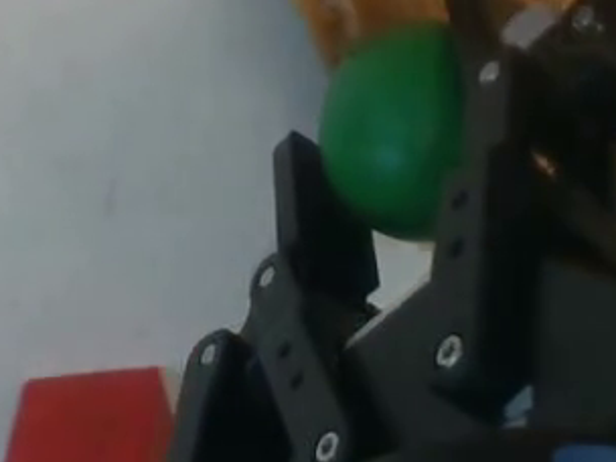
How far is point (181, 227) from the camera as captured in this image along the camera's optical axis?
0.389 metres

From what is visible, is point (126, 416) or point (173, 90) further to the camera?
point (126, 416)

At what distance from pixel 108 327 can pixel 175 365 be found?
0.028 metres

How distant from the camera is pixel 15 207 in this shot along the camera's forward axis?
38.3 centimetres

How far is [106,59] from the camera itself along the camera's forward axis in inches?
13.84

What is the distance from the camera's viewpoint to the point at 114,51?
0.350 metres

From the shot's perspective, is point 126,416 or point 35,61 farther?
point 126,416

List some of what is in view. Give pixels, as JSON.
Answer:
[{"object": "ball", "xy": [394, 128]}]

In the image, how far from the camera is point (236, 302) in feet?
1.336

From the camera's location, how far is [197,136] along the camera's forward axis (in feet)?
1.205

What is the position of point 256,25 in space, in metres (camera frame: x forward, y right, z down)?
(0.345, -0.014, -0.057)

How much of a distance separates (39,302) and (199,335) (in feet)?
0.180

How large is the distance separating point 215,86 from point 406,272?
0.302 feet

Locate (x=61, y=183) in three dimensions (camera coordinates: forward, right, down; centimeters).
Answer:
(37.7, -7.6, -1.5)

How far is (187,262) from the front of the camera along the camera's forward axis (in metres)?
0.397

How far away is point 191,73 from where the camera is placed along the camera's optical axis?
0.354m

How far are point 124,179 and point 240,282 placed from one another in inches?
2.12
